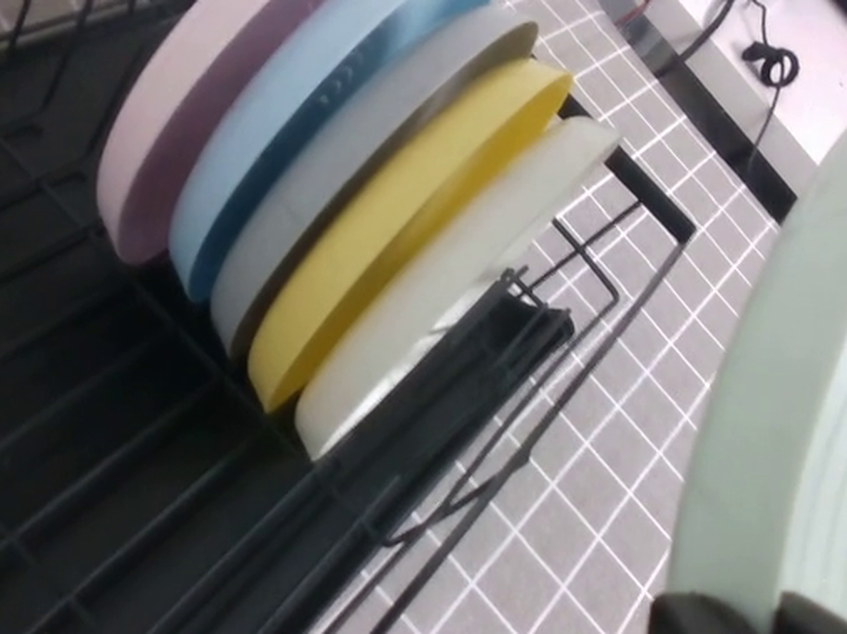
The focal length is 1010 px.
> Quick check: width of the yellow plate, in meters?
0.028 meters.
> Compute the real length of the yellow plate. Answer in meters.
0.161 meters.
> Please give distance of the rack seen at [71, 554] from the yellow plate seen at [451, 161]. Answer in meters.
0.206 meters.
